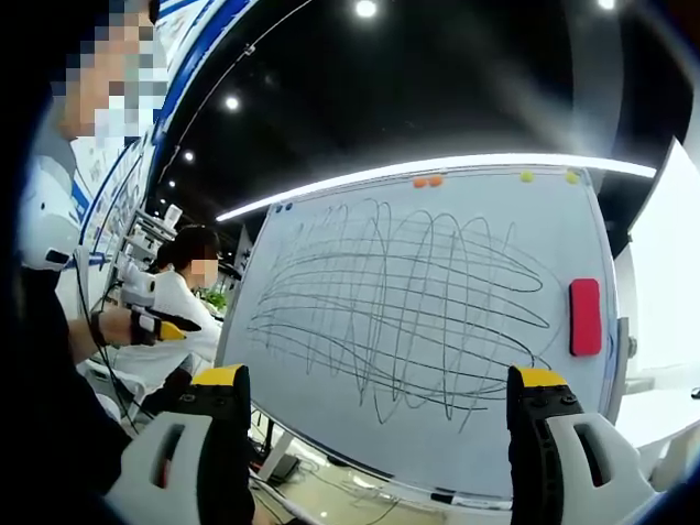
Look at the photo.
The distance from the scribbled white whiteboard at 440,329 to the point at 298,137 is 106 inches.
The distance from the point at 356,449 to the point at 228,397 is 14 inches.
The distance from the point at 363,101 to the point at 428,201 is 78 inches.
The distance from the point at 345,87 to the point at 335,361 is 89 inches.
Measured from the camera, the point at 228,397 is 3 inches away.
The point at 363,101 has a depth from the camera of 72 inches.
